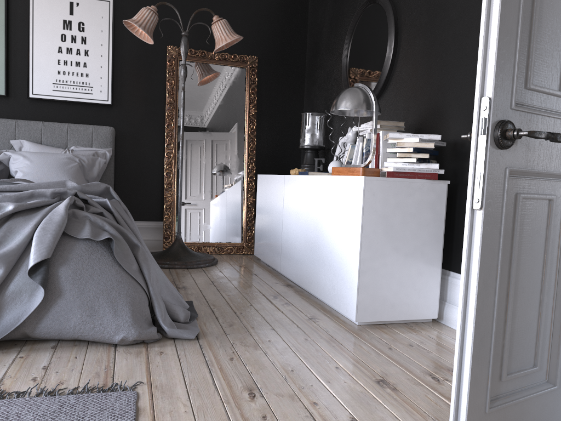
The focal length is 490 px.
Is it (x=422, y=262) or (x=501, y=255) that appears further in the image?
(x=422, y=262)

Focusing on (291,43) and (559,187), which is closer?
(559,187)

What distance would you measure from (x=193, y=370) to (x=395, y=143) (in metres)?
1.82

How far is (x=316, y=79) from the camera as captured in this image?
527cm

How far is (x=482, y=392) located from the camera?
54.0 inches

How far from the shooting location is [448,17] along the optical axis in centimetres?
309

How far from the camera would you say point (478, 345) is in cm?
134

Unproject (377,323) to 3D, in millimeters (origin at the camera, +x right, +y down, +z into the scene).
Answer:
(587, 625, 2934)

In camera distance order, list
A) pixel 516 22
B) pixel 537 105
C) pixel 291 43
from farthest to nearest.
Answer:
pixel 291 43, pixel 537 105, pixel 516 22

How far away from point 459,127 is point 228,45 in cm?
272

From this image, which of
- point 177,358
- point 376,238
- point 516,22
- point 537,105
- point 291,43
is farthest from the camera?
point 291,43

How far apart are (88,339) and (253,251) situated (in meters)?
3.12

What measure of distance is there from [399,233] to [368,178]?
382 mm

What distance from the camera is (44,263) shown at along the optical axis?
232cm

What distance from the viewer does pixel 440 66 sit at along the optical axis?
124 inches

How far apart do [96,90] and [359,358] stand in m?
3.96

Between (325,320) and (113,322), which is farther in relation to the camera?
(325,320)

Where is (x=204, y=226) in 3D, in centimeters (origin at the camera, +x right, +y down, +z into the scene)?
(-82, 6, 525)

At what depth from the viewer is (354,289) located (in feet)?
9.25

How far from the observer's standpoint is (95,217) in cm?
261

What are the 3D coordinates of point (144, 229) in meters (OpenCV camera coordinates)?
(-1.46, 0.10, 5.23)

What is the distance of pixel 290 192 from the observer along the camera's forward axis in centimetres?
399

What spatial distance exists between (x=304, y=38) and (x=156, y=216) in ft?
8.62
